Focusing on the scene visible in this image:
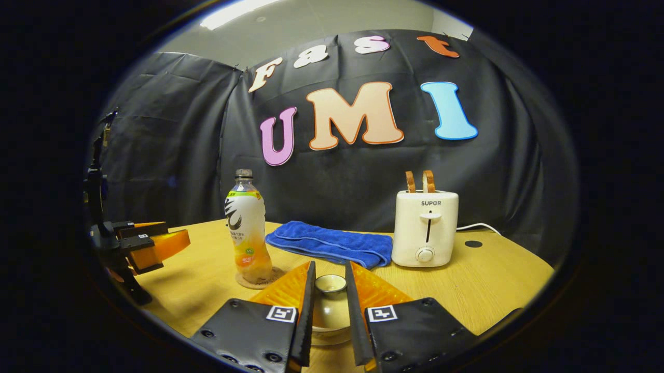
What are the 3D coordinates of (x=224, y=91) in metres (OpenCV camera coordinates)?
(-0.864, -0.897, 0.908)

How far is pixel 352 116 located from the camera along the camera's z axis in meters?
0.654

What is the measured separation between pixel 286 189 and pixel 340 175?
1.031ft

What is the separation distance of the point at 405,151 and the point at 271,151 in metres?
0.710

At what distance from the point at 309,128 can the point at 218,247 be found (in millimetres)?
688

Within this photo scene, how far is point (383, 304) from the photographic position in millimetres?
67

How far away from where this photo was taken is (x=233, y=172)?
93.7 cm

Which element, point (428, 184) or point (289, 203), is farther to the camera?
point (289, 203)

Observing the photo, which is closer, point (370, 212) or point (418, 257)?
point (418, 257)

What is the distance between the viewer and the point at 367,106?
2.062 ft

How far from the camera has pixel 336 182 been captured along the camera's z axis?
0.738 meters

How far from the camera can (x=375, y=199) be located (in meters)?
0.681

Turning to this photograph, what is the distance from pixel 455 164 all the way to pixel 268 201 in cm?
95.1

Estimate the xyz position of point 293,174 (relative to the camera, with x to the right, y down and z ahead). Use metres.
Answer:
(-0.195, -0.093, 0.834)

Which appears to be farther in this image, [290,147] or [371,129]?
[290,147]

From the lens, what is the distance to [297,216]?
2.786 feet

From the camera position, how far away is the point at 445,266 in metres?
0.271

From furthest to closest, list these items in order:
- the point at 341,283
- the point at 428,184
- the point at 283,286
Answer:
the point at 428,184, the point at 341,283, the point at 283,286

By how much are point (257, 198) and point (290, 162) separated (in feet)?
1.990

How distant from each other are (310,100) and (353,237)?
2.359ft

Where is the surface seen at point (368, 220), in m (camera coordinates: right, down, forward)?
(0.159, 0.148, 0.697)

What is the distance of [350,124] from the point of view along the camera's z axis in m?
0.663

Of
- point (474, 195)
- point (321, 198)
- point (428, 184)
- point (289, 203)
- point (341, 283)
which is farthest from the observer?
point (289, 203)
